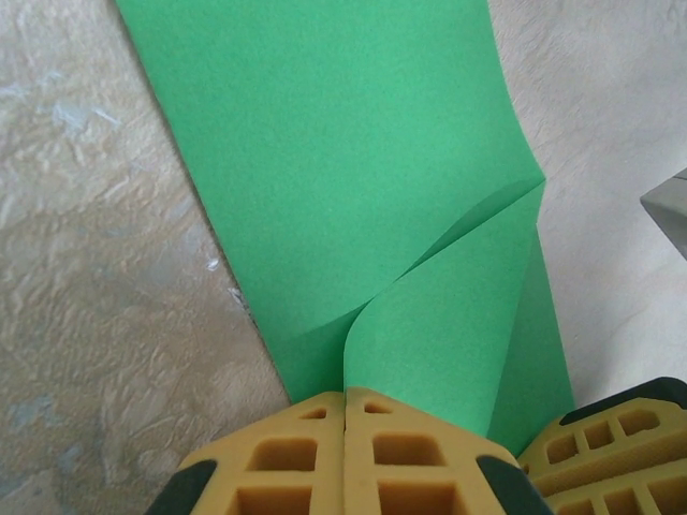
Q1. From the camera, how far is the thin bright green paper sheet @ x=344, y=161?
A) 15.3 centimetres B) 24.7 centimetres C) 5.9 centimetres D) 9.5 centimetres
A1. D

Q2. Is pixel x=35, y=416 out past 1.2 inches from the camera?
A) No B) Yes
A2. B

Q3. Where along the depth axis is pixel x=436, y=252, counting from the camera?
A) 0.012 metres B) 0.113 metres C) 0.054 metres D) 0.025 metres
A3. B

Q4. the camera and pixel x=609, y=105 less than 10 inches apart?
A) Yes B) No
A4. A

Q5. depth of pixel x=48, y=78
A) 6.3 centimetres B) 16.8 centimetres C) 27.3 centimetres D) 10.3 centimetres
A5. A

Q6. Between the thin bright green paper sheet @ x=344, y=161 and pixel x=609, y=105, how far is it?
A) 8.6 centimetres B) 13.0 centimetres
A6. B

